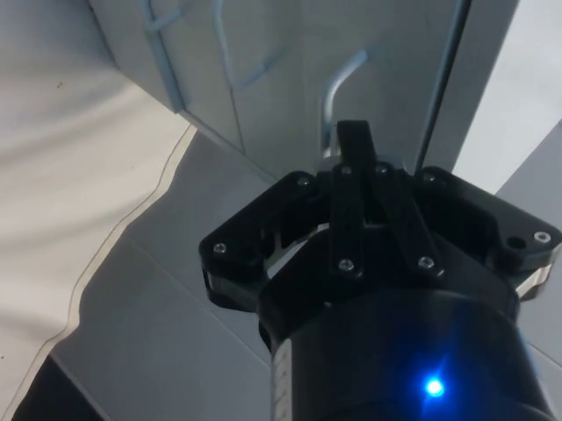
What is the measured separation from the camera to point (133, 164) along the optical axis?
613 mm

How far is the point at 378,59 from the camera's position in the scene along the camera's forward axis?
0.235 metres

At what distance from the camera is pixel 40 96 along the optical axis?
1.538 ft

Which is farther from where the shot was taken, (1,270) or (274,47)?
(1,270)

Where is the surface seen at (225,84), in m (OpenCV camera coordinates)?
(-0.041, -0.095, 0.374)

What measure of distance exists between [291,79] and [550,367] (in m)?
0.908

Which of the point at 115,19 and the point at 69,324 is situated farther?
the point at 69,324

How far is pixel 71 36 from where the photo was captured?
0.458 m

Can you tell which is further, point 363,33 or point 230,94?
point 230,94

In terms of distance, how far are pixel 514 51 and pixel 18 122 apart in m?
0.411

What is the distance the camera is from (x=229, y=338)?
1270 millimetres

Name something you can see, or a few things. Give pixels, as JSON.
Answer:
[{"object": "bent metal handle", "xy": [334, 86]}]

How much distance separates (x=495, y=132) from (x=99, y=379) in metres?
1.356

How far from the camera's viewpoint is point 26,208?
1.749 feet

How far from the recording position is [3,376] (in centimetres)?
66.8

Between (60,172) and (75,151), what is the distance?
27mm

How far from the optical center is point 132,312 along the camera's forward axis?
139.9 centimetres

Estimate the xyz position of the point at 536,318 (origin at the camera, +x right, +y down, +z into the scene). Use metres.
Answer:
(0.473, 0.185, 1.007)
